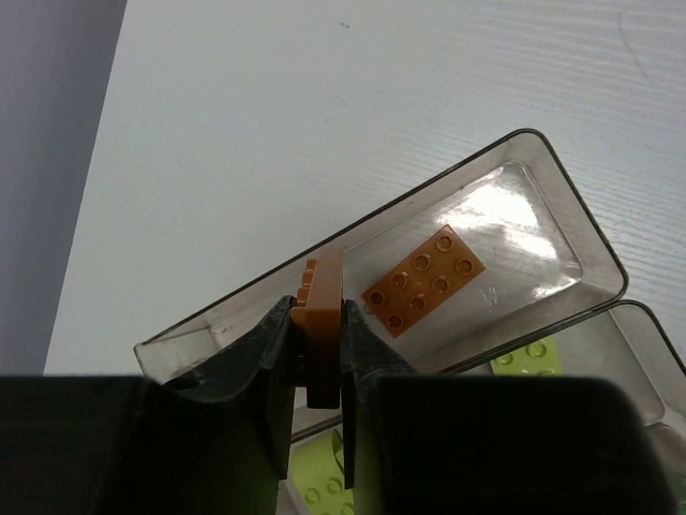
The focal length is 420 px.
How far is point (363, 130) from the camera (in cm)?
25.3
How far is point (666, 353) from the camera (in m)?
0.17
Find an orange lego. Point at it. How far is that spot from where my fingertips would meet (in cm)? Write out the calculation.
Where the fingertips would meet: at (319, 309), depth ≈ 14.9 cm
Orange lego: at (436, 270), depth ≈ 22.9 cm
Ahead = object depth - fingertip depth = 22.9 - 14.9 = 8.0 cm
Right of the fingertips ≈ 6.1 cm
Down from the fingertips ≈ -1.2 cm
Straight-line distance = sqrt(ahead^2 + right^2 + down^2) = sqrt(8.0^2 + 6.1^2 + (-1.2)^2) = 10.1 cm
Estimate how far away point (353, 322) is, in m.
0.12
